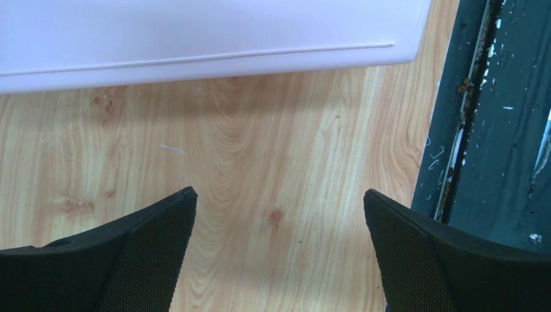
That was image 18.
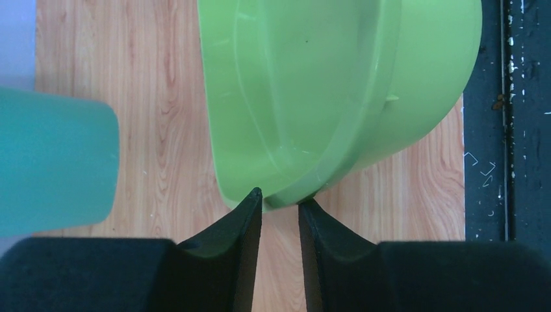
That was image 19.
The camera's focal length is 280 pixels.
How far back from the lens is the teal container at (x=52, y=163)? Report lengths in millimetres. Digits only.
355
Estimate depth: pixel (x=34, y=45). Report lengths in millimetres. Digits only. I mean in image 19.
536
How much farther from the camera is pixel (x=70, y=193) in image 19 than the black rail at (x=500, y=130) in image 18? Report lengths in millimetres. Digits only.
140
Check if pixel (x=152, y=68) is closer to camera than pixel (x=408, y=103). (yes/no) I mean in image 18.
Yes.
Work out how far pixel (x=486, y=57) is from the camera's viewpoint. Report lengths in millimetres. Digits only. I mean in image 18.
238
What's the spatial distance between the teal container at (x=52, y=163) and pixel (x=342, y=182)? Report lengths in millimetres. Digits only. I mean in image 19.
363
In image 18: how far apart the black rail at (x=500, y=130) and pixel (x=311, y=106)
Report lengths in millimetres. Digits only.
167
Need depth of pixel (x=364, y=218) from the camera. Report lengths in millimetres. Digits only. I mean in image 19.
295
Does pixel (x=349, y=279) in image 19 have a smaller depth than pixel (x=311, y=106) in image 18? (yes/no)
Yes.
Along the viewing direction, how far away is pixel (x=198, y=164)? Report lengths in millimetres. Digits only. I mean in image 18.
236
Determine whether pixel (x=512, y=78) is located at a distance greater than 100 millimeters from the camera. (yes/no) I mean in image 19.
Yes.
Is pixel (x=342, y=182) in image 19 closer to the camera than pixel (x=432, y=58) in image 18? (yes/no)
No.
